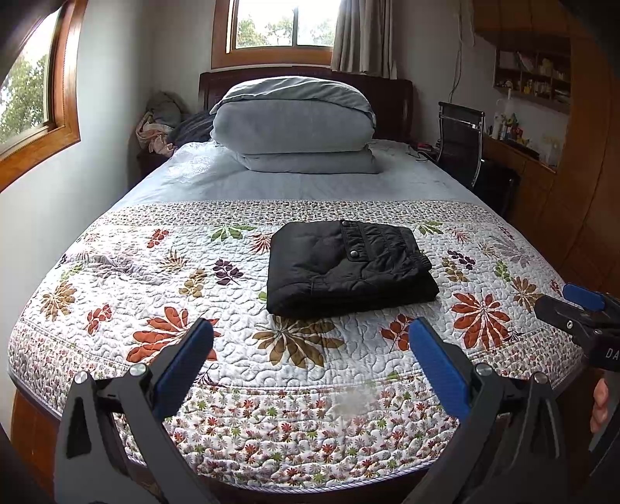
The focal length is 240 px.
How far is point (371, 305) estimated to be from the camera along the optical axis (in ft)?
1.368

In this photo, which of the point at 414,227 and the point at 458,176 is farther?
the point at 458,176

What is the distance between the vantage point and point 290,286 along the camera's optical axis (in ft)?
1.222

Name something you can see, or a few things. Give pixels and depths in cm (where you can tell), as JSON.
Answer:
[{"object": "black chair", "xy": [460, 135], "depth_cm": 116.6}, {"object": "pants", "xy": [344, 267], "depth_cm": 42.4}, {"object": "floral quilt", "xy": [162, 330], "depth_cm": 34.3}, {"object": "wood-framed window", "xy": [282, 23]}, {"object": "bed", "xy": [128, 287], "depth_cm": 40.3}]

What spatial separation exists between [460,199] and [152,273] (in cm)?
113.4

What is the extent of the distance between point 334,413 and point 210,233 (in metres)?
0.528

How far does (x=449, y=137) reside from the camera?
1.303 meters

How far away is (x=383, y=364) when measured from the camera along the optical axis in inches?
13.09

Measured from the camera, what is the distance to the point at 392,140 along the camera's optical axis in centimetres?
175.1

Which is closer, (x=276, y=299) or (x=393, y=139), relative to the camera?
(x=276, y=299)

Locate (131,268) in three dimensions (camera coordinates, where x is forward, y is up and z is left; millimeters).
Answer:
(449, -28, 428)

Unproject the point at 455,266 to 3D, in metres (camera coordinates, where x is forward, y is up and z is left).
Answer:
(0.524, -0.025, -0.363)

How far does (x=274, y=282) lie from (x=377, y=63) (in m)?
1.916

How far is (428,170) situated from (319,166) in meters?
0.645

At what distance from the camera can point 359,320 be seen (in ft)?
1.329

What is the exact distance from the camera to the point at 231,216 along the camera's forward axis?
2.227ft

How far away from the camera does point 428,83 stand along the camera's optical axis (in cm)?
154.3

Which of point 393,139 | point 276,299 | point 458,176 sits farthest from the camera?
point 393,139
